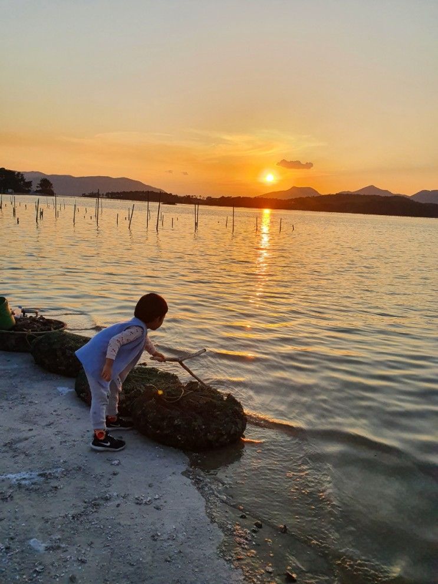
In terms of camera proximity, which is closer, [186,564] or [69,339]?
[186,564]

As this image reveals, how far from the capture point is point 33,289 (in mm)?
16016

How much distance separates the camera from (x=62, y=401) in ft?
21.1

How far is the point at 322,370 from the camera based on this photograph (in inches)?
362

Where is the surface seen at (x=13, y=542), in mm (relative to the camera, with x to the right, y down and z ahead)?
(-1648, 2007, 3576)

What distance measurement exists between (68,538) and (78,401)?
2.97 m

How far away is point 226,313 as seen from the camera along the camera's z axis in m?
14.5

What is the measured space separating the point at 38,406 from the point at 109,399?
127 centimetres

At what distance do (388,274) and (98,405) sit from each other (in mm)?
24351

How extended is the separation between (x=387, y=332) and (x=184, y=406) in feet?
28.6

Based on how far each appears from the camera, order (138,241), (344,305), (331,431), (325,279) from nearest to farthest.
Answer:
(331,431)
(344,305)
(325,279)
(138,241)

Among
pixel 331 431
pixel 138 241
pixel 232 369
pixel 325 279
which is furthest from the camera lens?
pixel 138 241

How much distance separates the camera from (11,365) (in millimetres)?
7742

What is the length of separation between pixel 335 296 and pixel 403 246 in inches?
1498

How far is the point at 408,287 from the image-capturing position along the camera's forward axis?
22.0 m

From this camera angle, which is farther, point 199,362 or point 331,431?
point 199,362

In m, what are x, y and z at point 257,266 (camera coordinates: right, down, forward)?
(2.50, -1.63, 28.66)

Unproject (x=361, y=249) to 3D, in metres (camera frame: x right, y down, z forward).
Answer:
(14.51, -4.32, 45.41)

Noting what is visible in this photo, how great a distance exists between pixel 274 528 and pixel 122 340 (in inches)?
95.8

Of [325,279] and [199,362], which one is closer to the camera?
[199,362]

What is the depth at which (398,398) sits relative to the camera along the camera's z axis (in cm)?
798

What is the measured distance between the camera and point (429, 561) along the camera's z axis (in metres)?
4.16

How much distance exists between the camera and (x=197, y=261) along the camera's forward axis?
29.4 m
